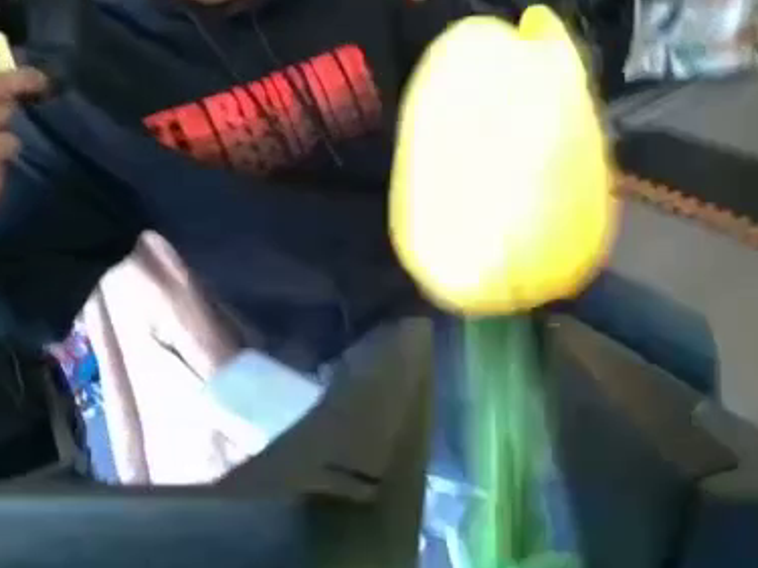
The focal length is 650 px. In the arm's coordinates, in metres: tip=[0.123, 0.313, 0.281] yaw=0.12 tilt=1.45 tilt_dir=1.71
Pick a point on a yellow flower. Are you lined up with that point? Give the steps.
Yellow flower: at (504, 162)
Going straight down, the gripper lands at: (475, 349)
Error right in the image ≈ 0.010 m
Error up in the image ≈ 0.014 m
Image right, in the arm's axes = (cos(yaw), sin(yaw)) = (cos(0.12), sin(0.12)) = (0.993, 0.120)
Image up, in the arm's axes = (-sin(yaw), cos(yaw)) = (-0.120, 0.993)
Move = error right × image right + error up × image up = 0.010 × (0.993, 0.120) + 0.014 × (-0.120, 0.993) = (0.008, 0.015) m
Goal = tip + move = (0.123, 0.313) + (0.008, 0.015) = (0.131, 0.328) m
Length of the move = √(0.008² + 0.015²) = 0.017 m
Lined up (within 0.02 m)? 0.017 < 0.02, so yes
